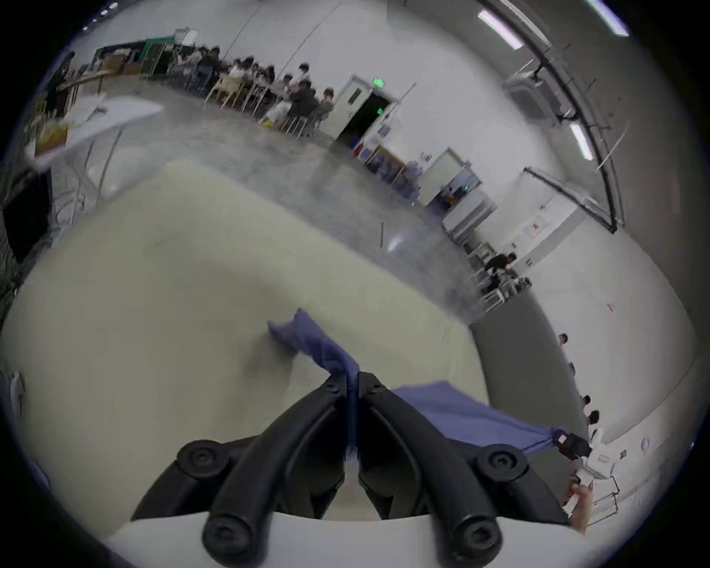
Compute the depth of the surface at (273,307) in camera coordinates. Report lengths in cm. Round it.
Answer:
Depth: 55 centimeters.
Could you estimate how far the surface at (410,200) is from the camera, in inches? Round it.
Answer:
221 inches or so.
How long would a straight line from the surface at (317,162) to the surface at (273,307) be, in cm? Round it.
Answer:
It comes to 342 centimeters.
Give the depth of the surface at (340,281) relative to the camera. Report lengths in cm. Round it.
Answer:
That's 79 centimeters.
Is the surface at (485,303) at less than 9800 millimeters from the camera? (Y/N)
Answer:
Y
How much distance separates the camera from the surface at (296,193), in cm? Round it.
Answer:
I'd say 203 centimeters.
